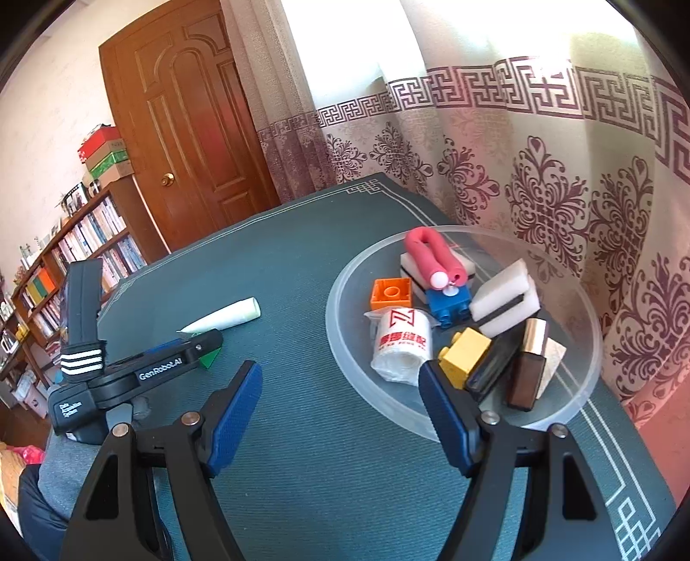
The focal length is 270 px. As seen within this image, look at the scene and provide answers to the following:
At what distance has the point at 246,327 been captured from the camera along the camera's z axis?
11.01 inches

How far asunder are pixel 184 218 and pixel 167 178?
0.831ft

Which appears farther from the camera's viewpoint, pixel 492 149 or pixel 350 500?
pixel 492 149

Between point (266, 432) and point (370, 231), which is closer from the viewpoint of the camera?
point (266, 432)

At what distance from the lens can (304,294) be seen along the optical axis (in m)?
0.295

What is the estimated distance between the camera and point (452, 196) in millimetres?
363

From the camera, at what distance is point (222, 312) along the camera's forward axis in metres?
0.265

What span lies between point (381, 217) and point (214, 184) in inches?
46.71

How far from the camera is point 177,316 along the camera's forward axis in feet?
1.115

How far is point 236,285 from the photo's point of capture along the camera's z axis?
355mm

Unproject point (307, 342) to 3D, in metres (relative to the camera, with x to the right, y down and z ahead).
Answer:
(-0.031, 0.043, 0.240)

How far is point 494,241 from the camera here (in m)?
0.245

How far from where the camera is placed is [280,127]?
27.27 inches

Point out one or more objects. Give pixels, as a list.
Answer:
- clear bowl (345, 345)

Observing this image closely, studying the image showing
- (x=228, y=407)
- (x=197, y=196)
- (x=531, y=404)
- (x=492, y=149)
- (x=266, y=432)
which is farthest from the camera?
(x=197, y=196)

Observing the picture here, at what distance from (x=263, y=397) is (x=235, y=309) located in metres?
0.106

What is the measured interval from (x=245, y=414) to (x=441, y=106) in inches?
12.54

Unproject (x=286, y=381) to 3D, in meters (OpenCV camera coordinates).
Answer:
(-0.046, 0.072, 0.214)
